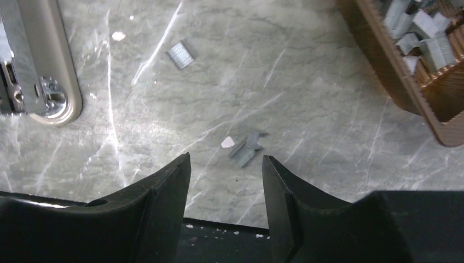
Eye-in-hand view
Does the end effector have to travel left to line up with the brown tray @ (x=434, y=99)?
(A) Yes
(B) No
(B)
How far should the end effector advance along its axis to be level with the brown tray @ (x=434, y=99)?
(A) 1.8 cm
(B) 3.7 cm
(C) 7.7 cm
(B)
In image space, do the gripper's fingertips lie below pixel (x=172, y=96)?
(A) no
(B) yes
(B)
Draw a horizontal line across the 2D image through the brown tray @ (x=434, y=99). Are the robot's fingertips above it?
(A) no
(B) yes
(A)
